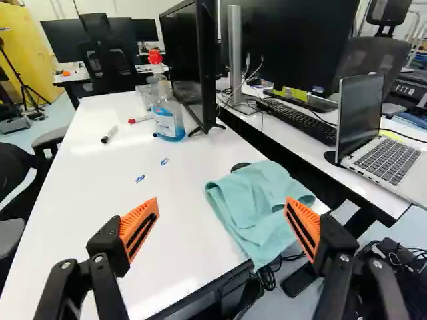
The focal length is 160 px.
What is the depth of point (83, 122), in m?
0.660
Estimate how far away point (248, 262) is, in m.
0.272
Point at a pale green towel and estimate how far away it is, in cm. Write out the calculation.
Pixel: (257, 203)
Edge pixels: (240, 168), (292, 244)
Size in pixels = √((292 - 240)² + (244 - 168)²) = 92 px
Physical size ≈ 20.1 cm
Depth = focal length × physical size / size in pixels = 160 × 20.1 / 92 = 35.0 cm
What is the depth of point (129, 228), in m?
0.127
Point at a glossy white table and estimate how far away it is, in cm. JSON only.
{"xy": [180, 241], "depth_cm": 29.0}
